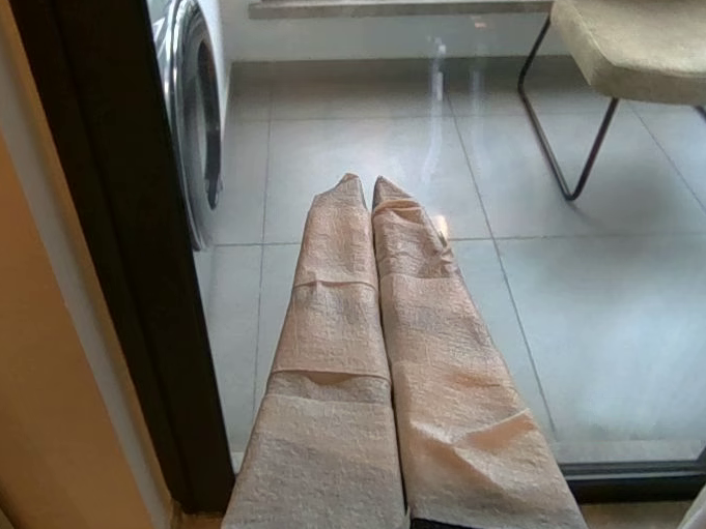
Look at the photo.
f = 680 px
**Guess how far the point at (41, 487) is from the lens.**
The point at (41, 487) sits about 907 millimeters away.

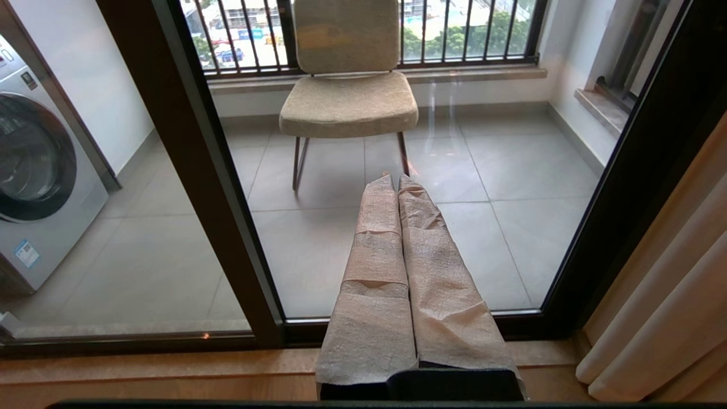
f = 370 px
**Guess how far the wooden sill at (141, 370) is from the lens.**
The wooden sill at (141, 370) sits about 1139 millimeters away.

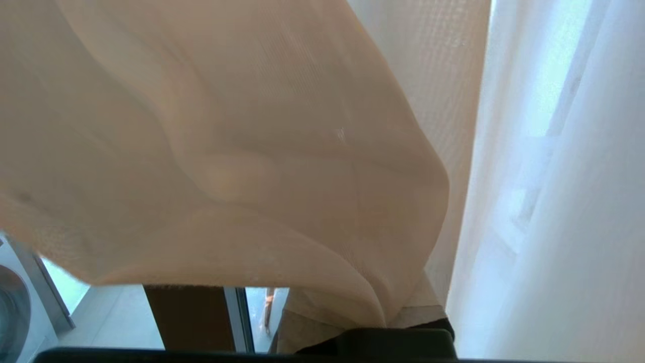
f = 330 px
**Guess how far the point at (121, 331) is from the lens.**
The point at (121, 331) sits about 1341 millimeters away.

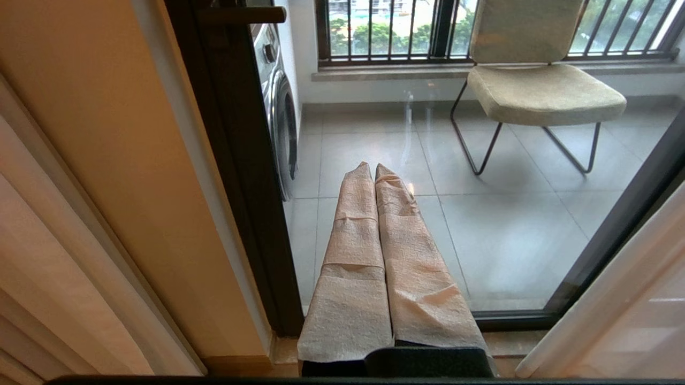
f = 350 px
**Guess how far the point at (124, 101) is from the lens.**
The point at (124, 101) sits about 513 millimeters away.

